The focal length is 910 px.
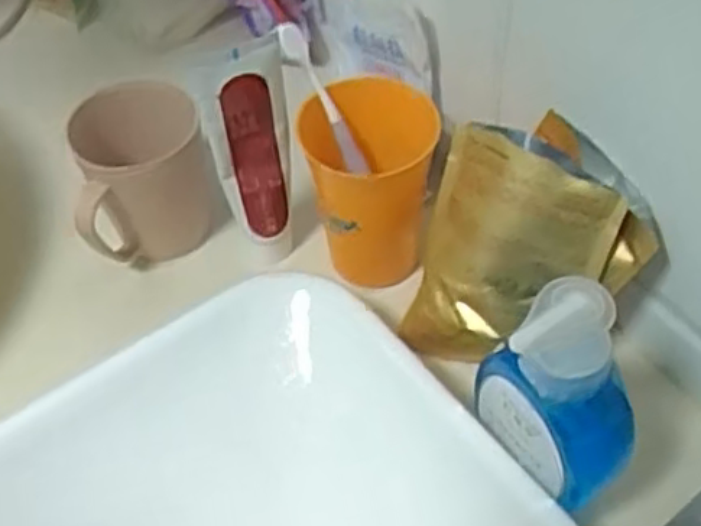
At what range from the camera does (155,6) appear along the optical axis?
31.73 inches

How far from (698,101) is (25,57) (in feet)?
1.815

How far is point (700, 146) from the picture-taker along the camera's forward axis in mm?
654

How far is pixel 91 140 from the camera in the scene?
58.8cm

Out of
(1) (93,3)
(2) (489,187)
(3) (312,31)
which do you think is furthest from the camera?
(1) (93,3)

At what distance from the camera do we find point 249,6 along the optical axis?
2.474 ft

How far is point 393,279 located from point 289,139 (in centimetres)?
12.0

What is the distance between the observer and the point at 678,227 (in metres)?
0.690

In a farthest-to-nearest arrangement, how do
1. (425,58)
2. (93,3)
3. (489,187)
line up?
1. (93,3)
2. (425,58)
3. (489,187)

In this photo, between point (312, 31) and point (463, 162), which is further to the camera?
point (312, 31)

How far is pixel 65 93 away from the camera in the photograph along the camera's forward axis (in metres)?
0.792

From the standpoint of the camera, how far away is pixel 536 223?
50.2 centimetres

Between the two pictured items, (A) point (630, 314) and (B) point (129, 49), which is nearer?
(A) point (630, 314)

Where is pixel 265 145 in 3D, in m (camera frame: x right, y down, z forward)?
(-0.053, -0.073, 0.567)

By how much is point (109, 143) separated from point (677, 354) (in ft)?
1.248

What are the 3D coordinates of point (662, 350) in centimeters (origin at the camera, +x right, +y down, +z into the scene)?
(19.5, 5.5, 56.4)

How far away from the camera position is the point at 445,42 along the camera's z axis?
630 millimetres

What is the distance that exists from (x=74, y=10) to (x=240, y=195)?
357 millimetres

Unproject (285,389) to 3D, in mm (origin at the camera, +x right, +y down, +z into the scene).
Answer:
(-38, 74, 533)

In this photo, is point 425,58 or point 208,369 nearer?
point 208,369

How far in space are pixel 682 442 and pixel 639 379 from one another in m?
0.048

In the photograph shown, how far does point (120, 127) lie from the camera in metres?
0.587

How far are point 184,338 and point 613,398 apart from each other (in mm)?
244
